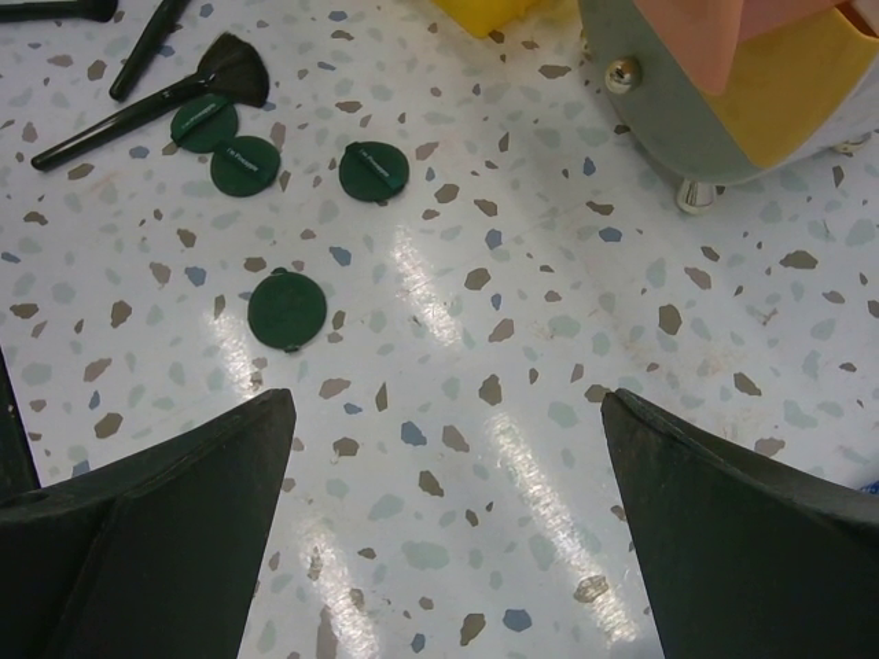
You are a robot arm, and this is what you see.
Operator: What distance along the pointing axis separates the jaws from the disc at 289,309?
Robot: 0.164 m.
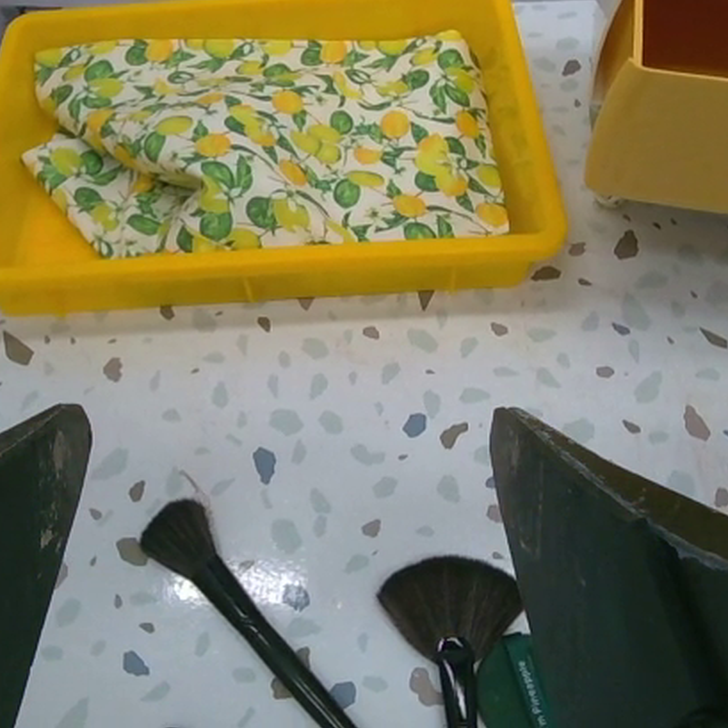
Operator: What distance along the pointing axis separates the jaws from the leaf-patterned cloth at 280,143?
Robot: 0.304 m.
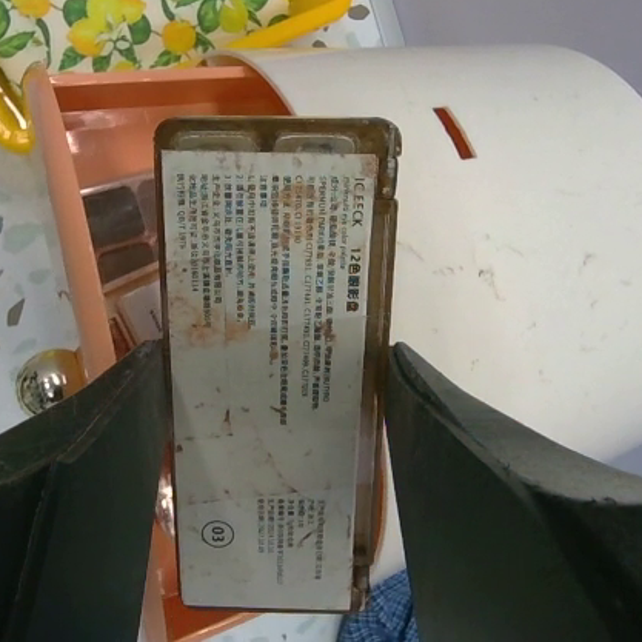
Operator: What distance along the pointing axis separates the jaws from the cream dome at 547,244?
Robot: 0.060 m.
